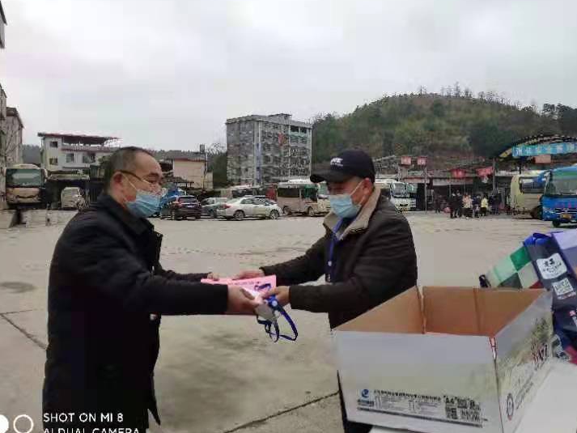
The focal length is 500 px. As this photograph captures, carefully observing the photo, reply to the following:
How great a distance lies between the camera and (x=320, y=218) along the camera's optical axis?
29.9 m

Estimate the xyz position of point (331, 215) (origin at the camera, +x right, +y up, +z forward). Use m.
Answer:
(0.20, 0.00, 2.39)

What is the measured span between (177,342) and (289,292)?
10.6 feet

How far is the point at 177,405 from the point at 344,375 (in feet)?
8.02

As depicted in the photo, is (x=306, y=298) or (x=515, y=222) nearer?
(x=306, y=298)

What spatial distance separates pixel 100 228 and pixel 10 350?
3633 millimetres

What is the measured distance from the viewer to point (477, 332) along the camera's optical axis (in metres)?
1.95

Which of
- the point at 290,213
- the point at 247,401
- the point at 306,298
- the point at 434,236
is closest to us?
the point at 306,298

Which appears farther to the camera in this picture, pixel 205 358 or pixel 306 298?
pixel 205 358

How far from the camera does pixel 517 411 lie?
1.34 metres

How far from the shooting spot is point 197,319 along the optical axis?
5730mm

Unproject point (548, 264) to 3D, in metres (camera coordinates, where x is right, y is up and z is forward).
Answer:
(1.07, -0.20, 2.08)

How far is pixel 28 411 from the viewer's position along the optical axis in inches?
130

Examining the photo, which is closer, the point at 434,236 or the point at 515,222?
the point at 434,236

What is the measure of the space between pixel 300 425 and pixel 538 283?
5.77 ft

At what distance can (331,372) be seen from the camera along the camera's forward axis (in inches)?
161

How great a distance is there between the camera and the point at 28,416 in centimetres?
325

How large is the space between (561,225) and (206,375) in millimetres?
22375

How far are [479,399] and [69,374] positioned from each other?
1.22 meters

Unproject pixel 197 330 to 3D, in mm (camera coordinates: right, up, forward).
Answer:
(-949, -1195, 5288)

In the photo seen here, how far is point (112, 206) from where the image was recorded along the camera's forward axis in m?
1.74

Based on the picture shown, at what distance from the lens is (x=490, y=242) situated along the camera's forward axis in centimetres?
1390

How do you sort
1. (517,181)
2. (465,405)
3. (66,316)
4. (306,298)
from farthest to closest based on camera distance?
1. (517,181)
2. (306,298)
3. (66,316)
4. (465,405)
